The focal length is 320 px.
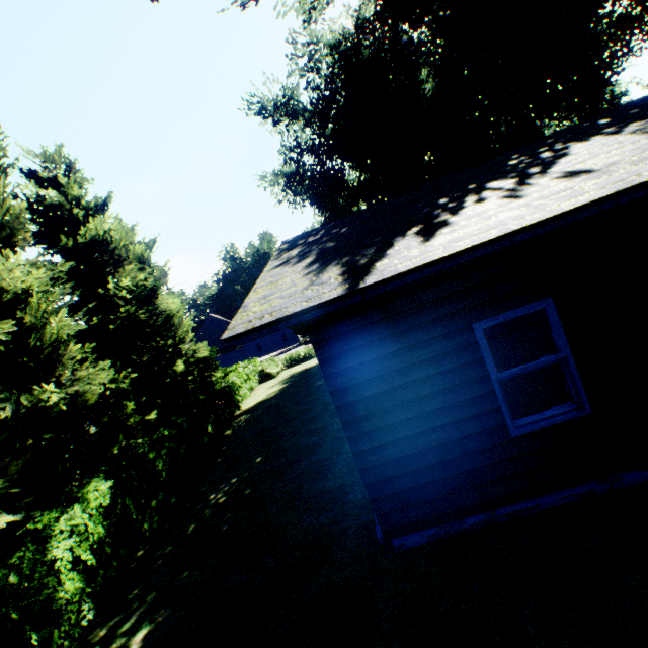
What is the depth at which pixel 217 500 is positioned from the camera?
8.16m

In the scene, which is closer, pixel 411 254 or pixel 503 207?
pixel 411 254

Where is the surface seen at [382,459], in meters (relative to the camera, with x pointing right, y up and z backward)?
(0.80, -1.87, -4.47)

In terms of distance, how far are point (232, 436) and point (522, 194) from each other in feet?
42.8

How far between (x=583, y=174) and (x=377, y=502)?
4.81m

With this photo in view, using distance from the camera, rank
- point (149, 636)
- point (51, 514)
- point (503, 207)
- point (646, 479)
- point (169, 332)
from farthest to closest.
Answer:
point (169, 332) > point (51, 514) > point (149, 636) > point (646, 479) > point (503, 207)

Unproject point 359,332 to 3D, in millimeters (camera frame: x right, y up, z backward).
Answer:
(487, -117, -4387)

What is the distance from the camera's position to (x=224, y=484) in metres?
8.99

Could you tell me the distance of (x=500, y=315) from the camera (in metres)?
4.20

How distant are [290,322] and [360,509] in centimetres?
427

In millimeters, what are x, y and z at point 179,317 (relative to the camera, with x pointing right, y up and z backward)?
(-7842, 358, -17609)

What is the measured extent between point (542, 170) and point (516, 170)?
91cm

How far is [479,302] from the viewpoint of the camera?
13.9ft

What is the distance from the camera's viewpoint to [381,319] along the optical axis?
4.35 m

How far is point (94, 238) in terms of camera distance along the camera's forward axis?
12531 mm

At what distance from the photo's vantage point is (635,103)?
7.87 metres

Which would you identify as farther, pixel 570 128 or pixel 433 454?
pixel 570 128

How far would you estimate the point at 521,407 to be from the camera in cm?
696

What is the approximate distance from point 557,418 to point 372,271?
323cm

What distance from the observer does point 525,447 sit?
4293mm

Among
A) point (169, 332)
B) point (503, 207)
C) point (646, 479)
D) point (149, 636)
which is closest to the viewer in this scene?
point (503, 207)

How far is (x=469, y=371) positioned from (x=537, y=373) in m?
5.52

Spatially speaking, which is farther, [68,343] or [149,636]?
[68,343]
